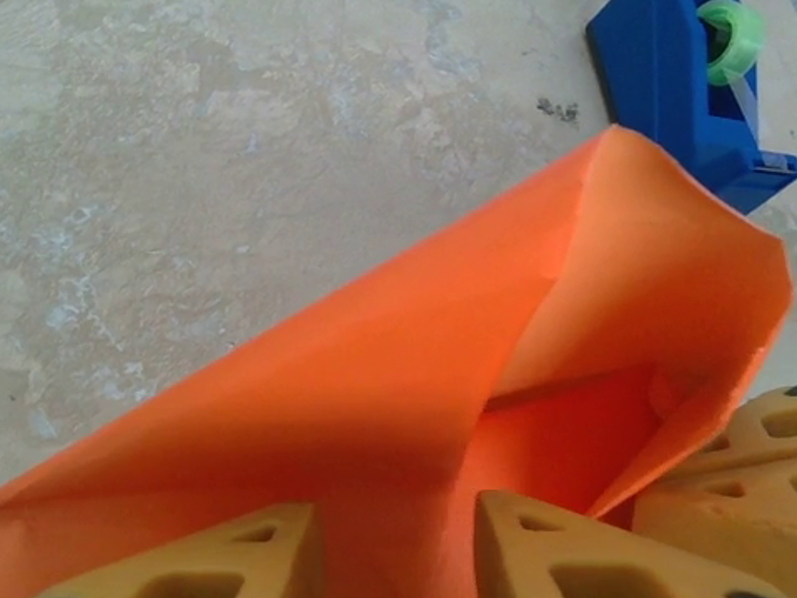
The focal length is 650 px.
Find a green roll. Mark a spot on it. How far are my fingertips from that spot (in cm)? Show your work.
Where the fingertips would meet: at (393, 522), depth ~ 9.4 cm
Green roll: at (736, 24), depth ~ 34.8 cm
Ahead = object depth - fingertip depth = 34.8 - 9.4 = 25.4 cm
Right of the fingertips ~ 18.8 cm
Down from the fingertips ~ -17.6 cm
Straight-line distance = sqrt(ahead**2 + right**2 + down**2) = sqrt(25.4**2 + 18.8**2 + (-17.6)**2) = 36.2 cm
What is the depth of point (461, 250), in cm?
7.7
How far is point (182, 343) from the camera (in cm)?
24.9
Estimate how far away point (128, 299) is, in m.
0.247
